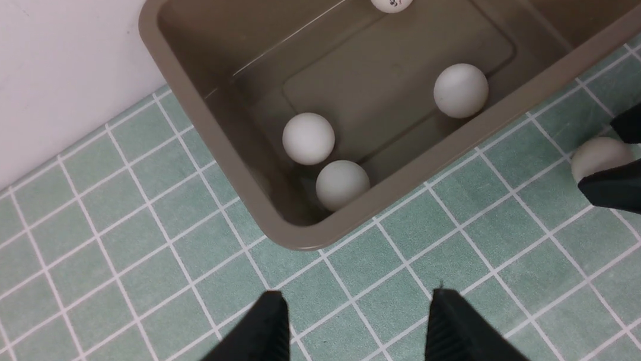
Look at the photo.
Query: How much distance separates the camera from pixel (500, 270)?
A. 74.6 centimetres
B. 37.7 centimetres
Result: B
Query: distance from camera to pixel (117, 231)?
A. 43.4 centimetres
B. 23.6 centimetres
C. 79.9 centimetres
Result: A
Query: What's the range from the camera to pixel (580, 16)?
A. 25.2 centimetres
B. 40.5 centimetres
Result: B
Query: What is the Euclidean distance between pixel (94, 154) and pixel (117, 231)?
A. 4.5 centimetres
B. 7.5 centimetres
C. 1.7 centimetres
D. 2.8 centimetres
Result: B
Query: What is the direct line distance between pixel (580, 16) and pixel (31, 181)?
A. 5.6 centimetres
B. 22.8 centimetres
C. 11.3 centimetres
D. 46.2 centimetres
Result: D
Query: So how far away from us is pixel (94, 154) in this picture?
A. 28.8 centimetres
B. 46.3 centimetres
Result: B
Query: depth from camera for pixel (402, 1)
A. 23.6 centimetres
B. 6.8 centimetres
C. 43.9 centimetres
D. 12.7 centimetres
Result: C
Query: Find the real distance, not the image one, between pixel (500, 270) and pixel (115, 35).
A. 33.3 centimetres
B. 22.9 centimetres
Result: A
